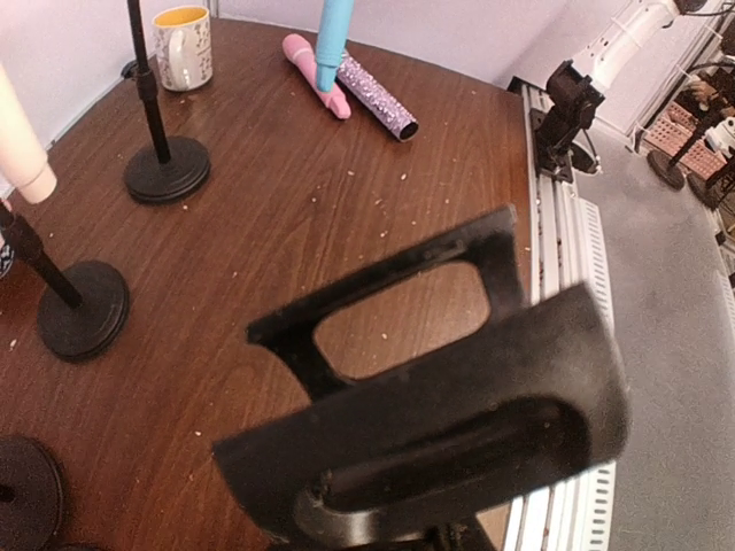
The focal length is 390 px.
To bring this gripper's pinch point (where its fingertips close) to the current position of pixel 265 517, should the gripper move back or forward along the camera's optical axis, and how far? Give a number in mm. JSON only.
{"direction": "back", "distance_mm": 32}

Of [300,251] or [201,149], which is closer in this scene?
[300,251]

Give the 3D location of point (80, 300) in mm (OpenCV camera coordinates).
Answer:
(-286, 12, 297)

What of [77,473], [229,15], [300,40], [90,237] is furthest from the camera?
[229,15]

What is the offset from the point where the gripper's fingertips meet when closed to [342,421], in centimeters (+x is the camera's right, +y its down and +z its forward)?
(-0.7, -3.2, -3.5)

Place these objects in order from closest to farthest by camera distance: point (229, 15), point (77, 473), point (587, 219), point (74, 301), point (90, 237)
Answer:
point (77, 473) < point (74, 301) < point (90, 237) < point (587, 219) < point (229, 15)

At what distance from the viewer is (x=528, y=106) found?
66.9 cm

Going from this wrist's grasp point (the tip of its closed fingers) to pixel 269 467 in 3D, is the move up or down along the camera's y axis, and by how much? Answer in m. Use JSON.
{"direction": "up", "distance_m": 0.022}

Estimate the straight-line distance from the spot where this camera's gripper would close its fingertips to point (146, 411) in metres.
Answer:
0.288

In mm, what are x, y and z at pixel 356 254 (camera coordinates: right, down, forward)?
(-23, -35, 412)

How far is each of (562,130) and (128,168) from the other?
63.5 centimetres

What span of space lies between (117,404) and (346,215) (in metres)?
0.312

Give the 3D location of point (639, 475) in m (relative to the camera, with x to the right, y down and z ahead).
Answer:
(0.298, 0.215, 0.336)

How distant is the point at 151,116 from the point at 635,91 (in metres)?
0.879

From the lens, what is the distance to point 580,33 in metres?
0.590

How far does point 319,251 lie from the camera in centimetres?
40.4

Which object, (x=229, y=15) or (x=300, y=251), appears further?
(x=229, y=15)

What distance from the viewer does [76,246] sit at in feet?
1.135

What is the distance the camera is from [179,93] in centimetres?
50.1

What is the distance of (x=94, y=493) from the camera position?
0.239 metres

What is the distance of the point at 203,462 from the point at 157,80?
1.934 feet

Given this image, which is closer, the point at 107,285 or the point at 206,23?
the point at 107,285

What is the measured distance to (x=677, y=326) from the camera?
1.504ft

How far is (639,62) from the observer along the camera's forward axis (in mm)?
573

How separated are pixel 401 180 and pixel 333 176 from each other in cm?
8.7

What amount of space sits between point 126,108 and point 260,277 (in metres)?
0.389

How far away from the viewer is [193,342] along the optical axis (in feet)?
1.077
